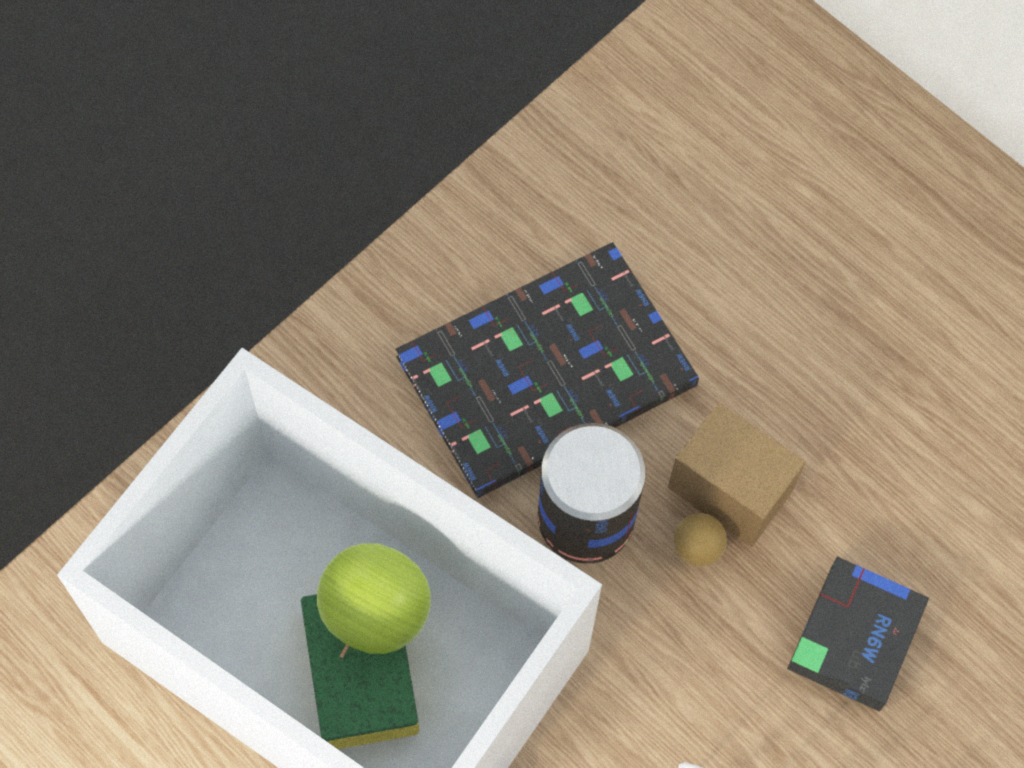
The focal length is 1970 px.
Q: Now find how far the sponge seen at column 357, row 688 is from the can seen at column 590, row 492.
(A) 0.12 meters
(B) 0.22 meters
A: (B)
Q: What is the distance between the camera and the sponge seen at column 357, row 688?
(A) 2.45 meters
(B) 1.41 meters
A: (B)
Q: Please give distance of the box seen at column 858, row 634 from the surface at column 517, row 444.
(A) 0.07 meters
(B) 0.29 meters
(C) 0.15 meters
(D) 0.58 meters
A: (B)
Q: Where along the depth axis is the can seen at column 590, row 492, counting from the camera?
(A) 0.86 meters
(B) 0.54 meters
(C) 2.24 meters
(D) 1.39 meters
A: (D)
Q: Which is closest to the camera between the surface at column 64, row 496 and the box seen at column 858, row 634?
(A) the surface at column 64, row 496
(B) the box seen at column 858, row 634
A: (B)
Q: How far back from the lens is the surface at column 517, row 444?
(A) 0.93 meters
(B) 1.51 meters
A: (B)
